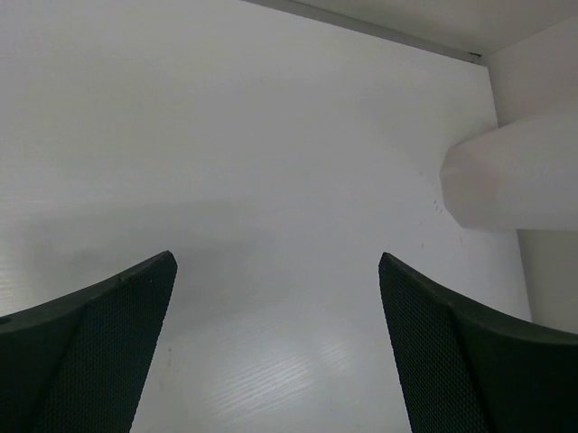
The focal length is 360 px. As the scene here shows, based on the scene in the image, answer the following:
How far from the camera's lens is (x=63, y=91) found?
1.037 ft

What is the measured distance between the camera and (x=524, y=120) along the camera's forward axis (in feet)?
1.857

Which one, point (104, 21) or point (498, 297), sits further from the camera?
point (498, 297)

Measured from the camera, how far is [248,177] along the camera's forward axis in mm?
415

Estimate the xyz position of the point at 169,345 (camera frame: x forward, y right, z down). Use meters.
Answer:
(0.343, -0.116, 0.123)

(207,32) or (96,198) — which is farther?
(207,32)

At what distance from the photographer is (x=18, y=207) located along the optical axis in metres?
0.288

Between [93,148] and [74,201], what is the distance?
0.052 metres

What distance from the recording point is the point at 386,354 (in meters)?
0.509

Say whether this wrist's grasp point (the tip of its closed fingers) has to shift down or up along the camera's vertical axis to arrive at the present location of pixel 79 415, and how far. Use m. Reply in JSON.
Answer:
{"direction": "down", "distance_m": 0.030}

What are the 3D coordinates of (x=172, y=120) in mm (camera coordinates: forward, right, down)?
(370, -122, -104)

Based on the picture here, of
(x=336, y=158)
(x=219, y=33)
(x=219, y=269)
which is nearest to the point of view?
(x=219, y=269)

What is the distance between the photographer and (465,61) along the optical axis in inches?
30.82

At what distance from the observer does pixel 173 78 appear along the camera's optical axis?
1.235ft

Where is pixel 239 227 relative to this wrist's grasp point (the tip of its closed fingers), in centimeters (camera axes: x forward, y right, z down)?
(25.1, -4.9, -0.8)

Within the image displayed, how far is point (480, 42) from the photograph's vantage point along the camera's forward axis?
29.67 inches

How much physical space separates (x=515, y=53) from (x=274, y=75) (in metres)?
0.641

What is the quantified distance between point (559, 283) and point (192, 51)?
0.847m

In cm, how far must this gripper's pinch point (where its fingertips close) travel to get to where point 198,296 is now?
24.0

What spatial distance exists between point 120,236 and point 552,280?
0.862 meters

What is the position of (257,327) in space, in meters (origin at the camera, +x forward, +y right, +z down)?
(0.400, -0.035, 0.121)

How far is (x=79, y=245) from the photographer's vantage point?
12.18 inches

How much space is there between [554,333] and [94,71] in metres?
0.390

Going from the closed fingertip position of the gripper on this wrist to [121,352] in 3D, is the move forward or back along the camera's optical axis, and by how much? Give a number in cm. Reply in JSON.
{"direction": "back", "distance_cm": 4.8}

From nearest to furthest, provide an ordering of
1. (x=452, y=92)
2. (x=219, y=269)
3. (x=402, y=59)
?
(x=219, y=269) < (x=402, y=59) < (x=452, y=92)

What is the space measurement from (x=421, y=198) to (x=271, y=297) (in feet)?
1.095

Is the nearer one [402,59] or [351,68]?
[351,68]
